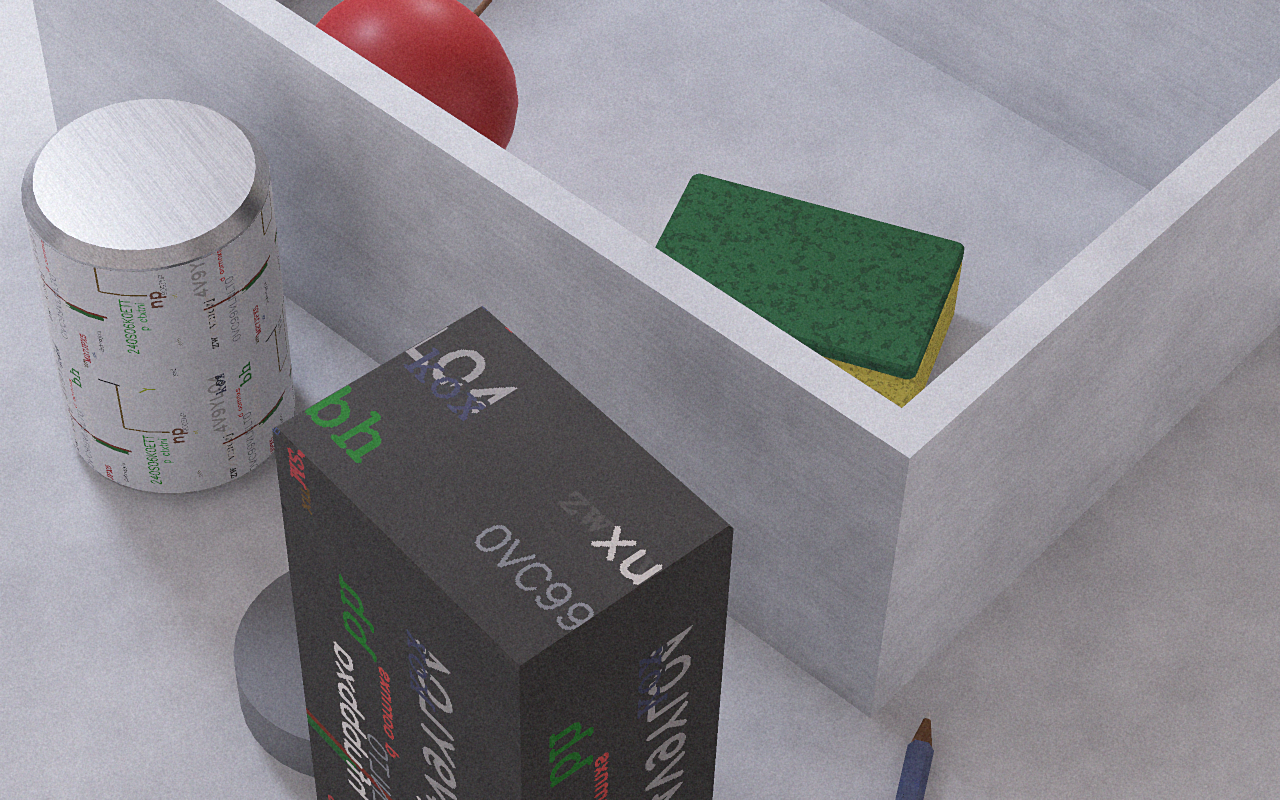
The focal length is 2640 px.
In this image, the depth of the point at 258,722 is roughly 30.5 inches.
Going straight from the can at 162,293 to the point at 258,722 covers 5.1 inches.
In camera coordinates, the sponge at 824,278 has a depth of 34.2 inches.
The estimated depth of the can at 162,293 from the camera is 30.5 inches.
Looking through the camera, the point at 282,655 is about 30.8 inches away.
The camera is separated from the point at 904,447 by 27.9 inches.
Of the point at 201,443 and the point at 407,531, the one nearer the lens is the point at 407,531.
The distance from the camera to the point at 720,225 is 34.8 inches.
